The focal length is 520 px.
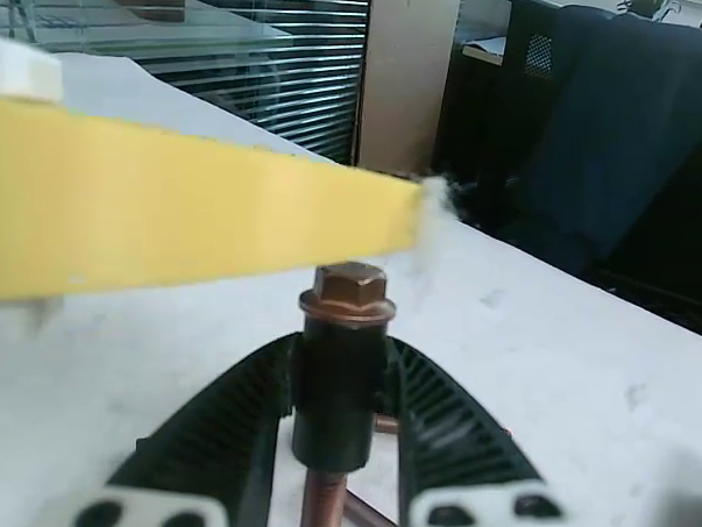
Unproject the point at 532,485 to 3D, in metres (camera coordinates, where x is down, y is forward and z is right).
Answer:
(0.034, 0.081, 0.028)

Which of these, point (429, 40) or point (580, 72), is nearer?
point (580, 72)

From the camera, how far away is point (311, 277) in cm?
36.6

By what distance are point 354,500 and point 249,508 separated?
144mm

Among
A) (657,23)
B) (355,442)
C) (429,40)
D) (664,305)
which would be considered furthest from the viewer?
(429,40)

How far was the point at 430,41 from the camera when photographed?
1.155 meters

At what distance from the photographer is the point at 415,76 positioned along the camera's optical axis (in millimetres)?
1158

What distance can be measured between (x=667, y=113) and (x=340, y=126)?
0.905 m

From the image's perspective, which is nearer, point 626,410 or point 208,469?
point 208,469

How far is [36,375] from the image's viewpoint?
9.87 inches

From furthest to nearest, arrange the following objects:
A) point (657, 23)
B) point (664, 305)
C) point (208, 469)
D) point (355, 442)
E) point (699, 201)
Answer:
point (664, 305) → point (699, 201) → point (657, 23) → point (355, 442) → point (208, 469)

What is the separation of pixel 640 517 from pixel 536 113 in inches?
15.03

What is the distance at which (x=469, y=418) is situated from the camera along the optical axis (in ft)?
0.319

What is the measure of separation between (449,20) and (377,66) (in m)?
0.265

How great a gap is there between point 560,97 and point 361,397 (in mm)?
420

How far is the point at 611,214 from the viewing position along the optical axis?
439 millimetres

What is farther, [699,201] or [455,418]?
[699,201]

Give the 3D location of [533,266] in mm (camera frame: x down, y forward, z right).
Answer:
(3, 442, 154)

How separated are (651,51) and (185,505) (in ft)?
1.532

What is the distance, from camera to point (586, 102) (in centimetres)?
43.8

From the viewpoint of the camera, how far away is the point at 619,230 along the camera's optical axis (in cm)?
44.6

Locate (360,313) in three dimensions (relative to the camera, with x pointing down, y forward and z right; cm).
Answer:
(1.1, 11.5, 0.2)

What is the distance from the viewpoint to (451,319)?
0.353m
